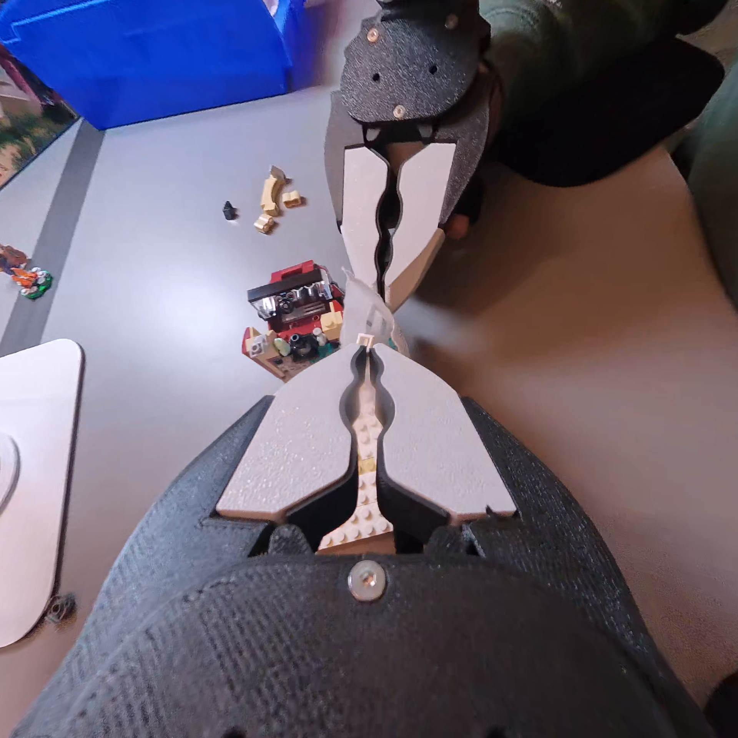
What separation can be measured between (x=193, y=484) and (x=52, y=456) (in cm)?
27.2

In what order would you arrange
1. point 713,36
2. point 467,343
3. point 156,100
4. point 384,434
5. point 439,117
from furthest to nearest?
1. point 156,100
2. point 713,36
3. point 467,343
4. point 439,117
5. point 384,434

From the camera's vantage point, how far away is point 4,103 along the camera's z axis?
0.366 meters

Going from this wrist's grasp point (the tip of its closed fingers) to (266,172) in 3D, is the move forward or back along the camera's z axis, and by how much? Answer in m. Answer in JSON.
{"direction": "forward", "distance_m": 0.176}

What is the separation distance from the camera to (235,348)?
0.825ft

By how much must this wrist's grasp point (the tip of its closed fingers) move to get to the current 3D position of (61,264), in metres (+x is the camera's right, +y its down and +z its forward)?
(-0.322, -0.100, 0.180)

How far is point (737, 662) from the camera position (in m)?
0.144

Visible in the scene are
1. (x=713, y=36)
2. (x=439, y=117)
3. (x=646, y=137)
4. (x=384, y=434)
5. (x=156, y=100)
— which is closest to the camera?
(x=384, y=434)

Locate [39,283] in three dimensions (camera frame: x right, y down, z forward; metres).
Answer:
(-0.331, -0.085, 0.311)

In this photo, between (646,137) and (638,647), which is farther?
(646,137)

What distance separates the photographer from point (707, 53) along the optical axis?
0.256 meters

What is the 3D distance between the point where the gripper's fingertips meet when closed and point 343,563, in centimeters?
10.1

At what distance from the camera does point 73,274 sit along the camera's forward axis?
31.5cm

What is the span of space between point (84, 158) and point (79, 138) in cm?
4.9

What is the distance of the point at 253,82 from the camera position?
348mm

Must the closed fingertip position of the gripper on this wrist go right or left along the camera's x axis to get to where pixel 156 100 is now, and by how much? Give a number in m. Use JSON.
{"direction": "left", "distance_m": 0.251}

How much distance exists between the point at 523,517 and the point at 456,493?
0.045ft

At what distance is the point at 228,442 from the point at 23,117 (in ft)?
1.945

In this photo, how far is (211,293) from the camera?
0.276 m

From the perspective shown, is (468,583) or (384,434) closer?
(468,583)

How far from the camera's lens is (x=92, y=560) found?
8.31 inches

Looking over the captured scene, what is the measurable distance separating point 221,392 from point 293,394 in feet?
0.558

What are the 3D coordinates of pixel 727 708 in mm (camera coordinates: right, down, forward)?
(156, 148, 135)

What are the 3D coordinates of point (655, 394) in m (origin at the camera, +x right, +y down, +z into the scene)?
(0.174, 0.016, 0.188)

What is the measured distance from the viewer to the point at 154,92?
1.178 feet

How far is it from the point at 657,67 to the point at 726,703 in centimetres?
41.6

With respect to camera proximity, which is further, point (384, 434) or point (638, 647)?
point (384, 434)
